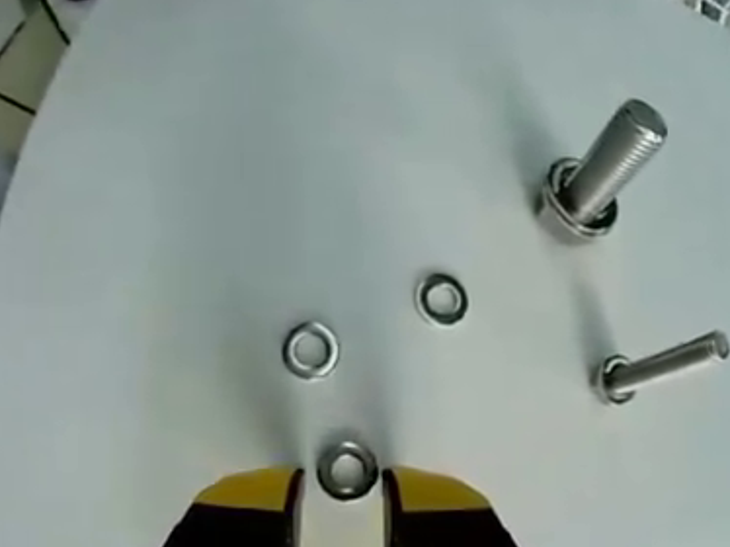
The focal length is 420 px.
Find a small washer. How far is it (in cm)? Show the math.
Position in the image: (440, 299)
Opposite edges: (422, 280), (460, 319)
Span in pixels = √((460 - 422)² + (319 - 280)²) = 54 px
Physical span ≈ 2.0 cm
Distance = focal length × physical span / span in pixels = 420 × 2.0 / 54 = 15.6 cm
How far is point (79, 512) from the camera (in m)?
0.117
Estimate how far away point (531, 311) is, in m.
0.144
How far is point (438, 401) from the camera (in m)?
0.133
